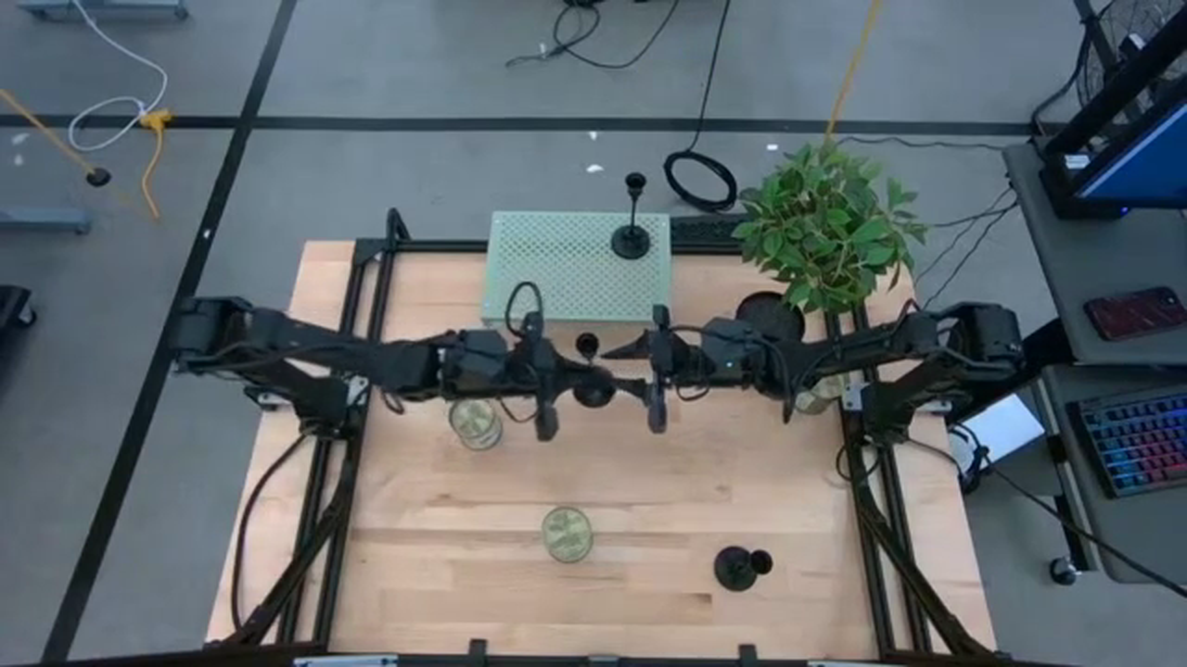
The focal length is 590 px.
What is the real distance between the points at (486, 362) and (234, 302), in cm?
30.3
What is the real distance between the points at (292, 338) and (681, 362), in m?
0.482
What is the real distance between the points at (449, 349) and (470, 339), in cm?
2.7
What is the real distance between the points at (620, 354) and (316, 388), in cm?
45.9
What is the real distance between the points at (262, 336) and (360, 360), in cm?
11.1
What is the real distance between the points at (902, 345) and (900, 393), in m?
0.196
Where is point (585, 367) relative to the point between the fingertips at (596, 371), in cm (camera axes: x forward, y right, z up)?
-1.3, -1.6, 0.6
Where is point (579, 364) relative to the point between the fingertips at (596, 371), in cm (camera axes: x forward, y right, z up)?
-1.4, -2.4, 1.2
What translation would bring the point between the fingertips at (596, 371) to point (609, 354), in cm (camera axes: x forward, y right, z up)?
0.5, 1.9, 2.4
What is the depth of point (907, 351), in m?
0.692
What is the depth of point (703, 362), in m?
0.816
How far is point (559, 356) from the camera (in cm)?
82.8
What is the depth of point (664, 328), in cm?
86.0
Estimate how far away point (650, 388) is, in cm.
83.4
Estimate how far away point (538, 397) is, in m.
0.811
